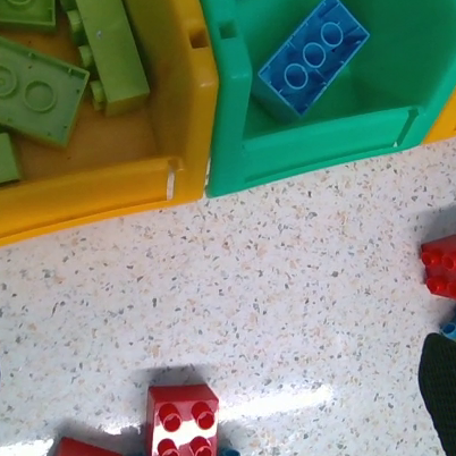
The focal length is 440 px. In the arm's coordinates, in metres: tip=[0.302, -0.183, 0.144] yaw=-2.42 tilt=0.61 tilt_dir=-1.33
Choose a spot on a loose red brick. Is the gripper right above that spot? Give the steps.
Loose red brick: at (180, 425)
Where the gripper would land: (128, 282)
Offset right in the image: about 0.022 m
Offset up in the image: about -0.064 m
Image right, in the arm's axes = (cos(yaw), sin(yaw)) = (cos(-2.42), sin(-2.42)) = (-0.751, -0.661)
Image up, in the arm's axes = (-sin(yaw), cos(yaw)) = (0.661, -0.751)
Move = offset right * image right + offset up * image up = 0.022 * (-0.751, -0.661) + (-0.064) * (0.661, -0.751) = (-0.059, 0.034) m
New position = tip + move = (0.302, -0.183) + (-0.059, 0.034) = (0.243, -0.149) m
Distance to move = sqrt((-0.059)^2 + 0.034^2) = 0.068 m
Lined up (within 0.02 m)? 0.068 >= 0.02, so no
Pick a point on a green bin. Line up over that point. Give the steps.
Green bin: at (226, 98)
Where the gripper would land: (128, 282)
Offset right in the image: about 0.024 m
Offset up in the image: about 0.074 m
Image right, in the arm's axes = (cos(yaw), sin(yaw)) = (cos(-2.42), sin(-2.42)) = (-0.751, -0.661)
Image up, in the arm's axes = (-sin(yaw), cos(yaw)) = (0.661, -0.751)
Move = offset right * image right + offset up * image up = 0.024 * (-0.751, -0.661) + 0.074 * (0.661, -0.751) = (0.031, -0.071) m
New position = tip + move = (0.302, -0.183) + (0.031, -0.071) = (0.333, -0.254) m
Distance to move = sqrt(0.031^2 + (-0.071)^2) = 0.077 m
Lined up to begin with (within 0.02 m)? 0.077 >= 0.02, so no
